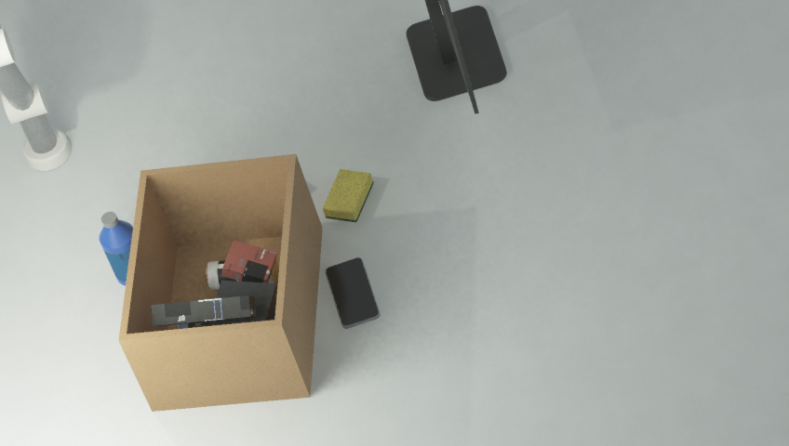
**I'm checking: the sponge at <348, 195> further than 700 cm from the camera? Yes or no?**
No

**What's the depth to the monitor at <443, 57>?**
Somewhere near 541 cm.

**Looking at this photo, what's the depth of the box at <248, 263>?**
508 cm, roughly.

